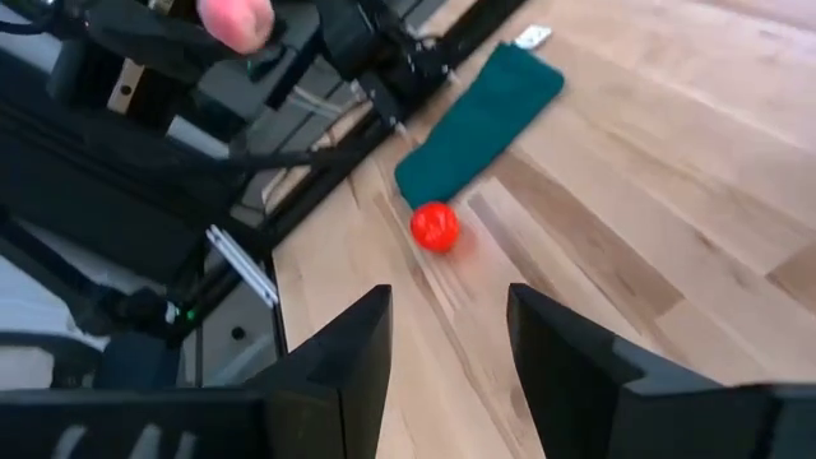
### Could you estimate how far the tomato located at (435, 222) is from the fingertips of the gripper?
333 millimetres.

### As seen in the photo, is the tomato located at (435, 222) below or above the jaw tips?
Above.

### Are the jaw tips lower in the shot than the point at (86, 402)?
No.

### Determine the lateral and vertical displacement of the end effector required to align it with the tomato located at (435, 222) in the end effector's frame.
Right by 10 millimetres and down by 92 millimetres.

